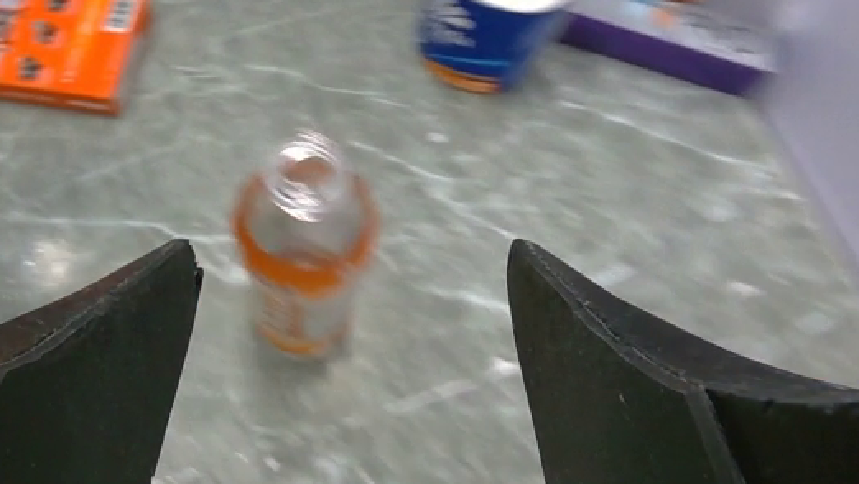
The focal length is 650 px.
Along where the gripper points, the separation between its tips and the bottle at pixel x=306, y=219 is 67 mm.
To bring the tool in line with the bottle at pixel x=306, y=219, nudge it left.
